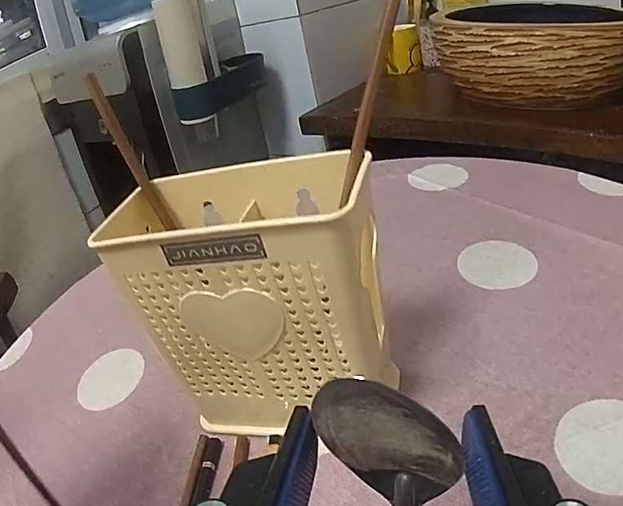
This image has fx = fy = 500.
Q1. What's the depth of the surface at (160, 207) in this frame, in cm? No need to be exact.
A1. 29

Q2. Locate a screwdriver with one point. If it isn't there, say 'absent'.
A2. absent

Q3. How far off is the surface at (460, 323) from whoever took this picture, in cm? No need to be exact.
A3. 34

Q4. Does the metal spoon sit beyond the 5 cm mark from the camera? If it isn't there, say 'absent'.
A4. yes

